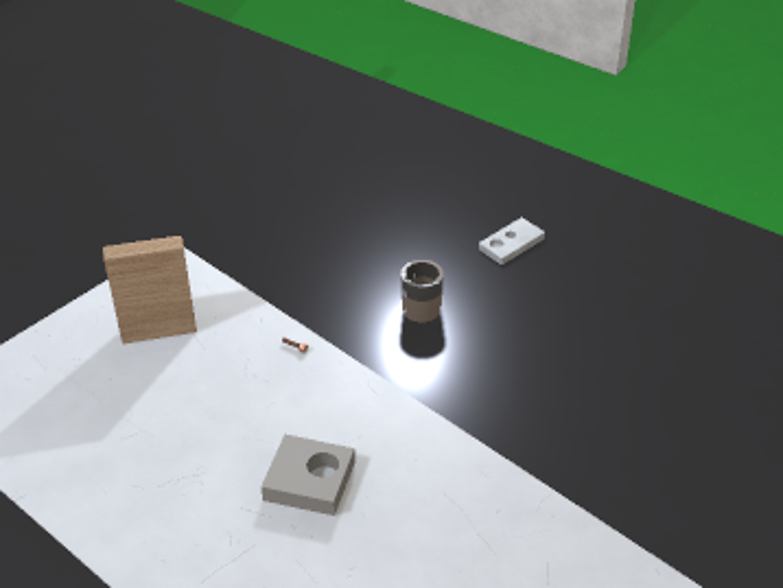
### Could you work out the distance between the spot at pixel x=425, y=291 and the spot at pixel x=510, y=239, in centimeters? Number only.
15

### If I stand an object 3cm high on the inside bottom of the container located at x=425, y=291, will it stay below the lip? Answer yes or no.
yes

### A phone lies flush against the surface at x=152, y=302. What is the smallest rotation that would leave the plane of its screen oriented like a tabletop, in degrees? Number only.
90

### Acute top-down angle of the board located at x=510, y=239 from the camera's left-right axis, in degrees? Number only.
41

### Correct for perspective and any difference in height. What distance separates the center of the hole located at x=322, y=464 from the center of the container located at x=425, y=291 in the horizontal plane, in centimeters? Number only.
24

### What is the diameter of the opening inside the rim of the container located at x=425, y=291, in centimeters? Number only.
3

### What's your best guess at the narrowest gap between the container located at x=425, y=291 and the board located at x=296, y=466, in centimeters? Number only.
19

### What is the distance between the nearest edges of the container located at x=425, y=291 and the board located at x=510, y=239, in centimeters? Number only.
9

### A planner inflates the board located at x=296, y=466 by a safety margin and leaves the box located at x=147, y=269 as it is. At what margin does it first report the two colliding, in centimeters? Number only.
18

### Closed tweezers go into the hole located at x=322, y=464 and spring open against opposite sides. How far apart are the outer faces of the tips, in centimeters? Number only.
3

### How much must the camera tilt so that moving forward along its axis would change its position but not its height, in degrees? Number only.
42

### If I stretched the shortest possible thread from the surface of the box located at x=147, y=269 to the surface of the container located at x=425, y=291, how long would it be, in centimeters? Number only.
20

